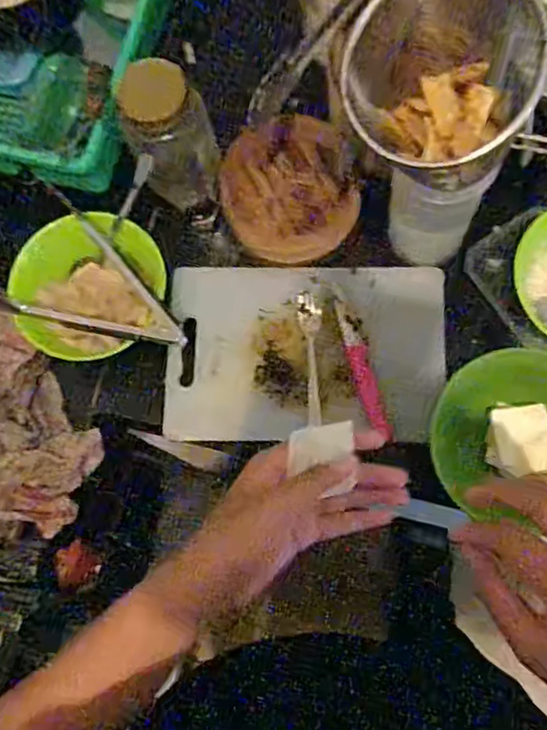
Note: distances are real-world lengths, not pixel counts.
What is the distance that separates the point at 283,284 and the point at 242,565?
336mm

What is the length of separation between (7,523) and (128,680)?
309 millimetres

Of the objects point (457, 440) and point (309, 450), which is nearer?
point (309, 450)

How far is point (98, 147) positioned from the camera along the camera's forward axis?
66.2cm

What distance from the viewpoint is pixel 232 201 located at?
65.8 cm

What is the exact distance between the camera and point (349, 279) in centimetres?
65.0

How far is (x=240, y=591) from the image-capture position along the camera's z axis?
1.322 ft

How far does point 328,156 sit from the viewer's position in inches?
25.27

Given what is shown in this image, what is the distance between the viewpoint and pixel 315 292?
0.649 m

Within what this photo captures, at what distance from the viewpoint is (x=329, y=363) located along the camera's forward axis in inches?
24.95

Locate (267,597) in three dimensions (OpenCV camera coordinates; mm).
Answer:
(-4, 162, 409)

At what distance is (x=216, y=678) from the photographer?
0.386 metres

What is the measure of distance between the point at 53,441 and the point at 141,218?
24.4 centimetres

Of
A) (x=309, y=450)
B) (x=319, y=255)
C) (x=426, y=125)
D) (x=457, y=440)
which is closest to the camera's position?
(x=309, y=450)

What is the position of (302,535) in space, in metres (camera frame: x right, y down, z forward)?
(0.021, 0.122, 0.421)

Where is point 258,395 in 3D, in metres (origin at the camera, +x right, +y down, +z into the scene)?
(-0.015, 0.034, 0.639)

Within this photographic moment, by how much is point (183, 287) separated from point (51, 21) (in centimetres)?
31.6

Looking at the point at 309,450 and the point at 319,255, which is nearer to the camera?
the point at 309,450

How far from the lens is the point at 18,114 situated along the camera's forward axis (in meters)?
0.712

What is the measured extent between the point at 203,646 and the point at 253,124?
48.9 centimetres

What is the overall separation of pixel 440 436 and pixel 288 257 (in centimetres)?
25.5

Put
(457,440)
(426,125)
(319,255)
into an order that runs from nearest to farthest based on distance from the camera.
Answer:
1. (426,125)
2. (457,440)
3. (319,255)

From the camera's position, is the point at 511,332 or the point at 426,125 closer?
the point at 426,125
